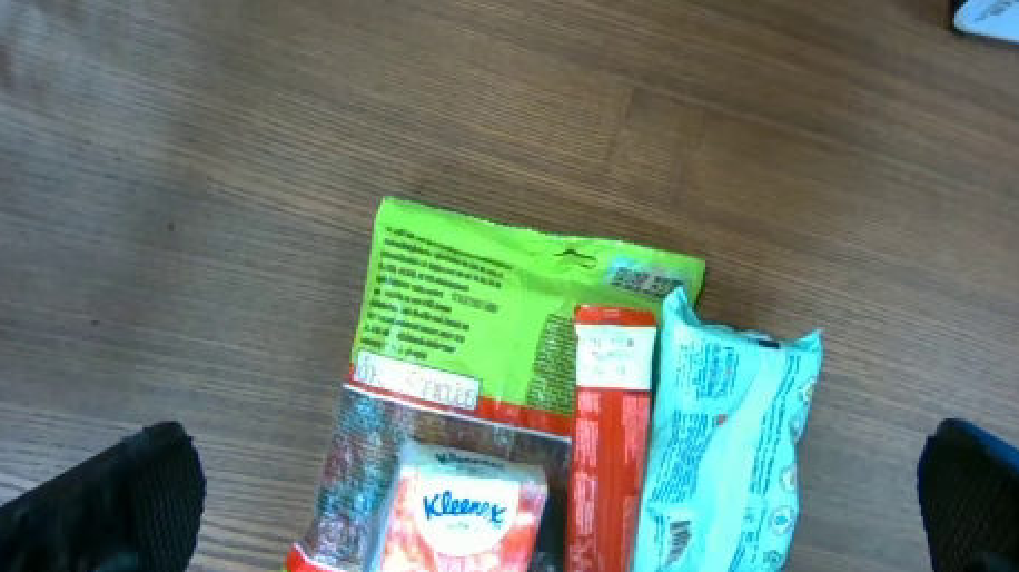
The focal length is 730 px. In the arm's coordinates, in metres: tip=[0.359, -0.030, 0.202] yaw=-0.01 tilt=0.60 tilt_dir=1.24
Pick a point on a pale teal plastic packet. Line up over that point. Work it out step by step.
Pale teal plastic packet: pixel (719, 515)
Spot straight below the gripper: (456, 344)
Error right in the picture ≈ 0.108 m
Error up in the picture ≈ -0.069 m
Picture right, in the arm's axes = (cos(yaw), sin(yaw)) = (cos(-0.01), sin(-0.01)) = (1.000, -0.010)
Picture up, in the arm's axes = (-sin(yaw), cos(yaw)) = (0.010, 1.000)
Move = error right × picture right + error up × picture up = 0.108 × (1.000, -0.010) + (-0.069) × (0.010, 1.000) = (0.107, -0.070) m
Goal = tip + move = (0.359, -0.030) + (0.107, -0.070) = (0.466, -0.100) m
Distance to move = √(0.107² + (-0.070)²) = 0.128 m
Lined up already (within 0.02 m)? 0.128 ≥ 0.02, so no
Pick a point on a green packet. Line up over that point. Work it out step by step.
Green packet: pixel (477, 283)
Spot straight below the gripper: (456, 344)
Error right in the picture ≈ 0.008 m
Error up in the picture ≈ 0.024 m
Picture right, in the arm's axes = (cos(yaw), sin(yaw)) = (cos(-0.01), sin(-0.01)) = (1.000, -0.010)
Picture up, in the arm's axes = (-sin(yaw), cos(yaw)) = (0.010, 1.000)
Move = error right × picture right + error up × picture up = 0.008 × (1.000, -0.010) + 0.024 × (0.010, 1.000) = (0.008, 0.024) m
Goal = tip + move = (0.359, -0.030) + (0.008, 0.024) = (0.367, -0.006) m
Distance to move = √(0.008² + 0.024²) = 0.025 m
Lined up already (within 0.02 m)? 0.025 ≥ 0.02, so no
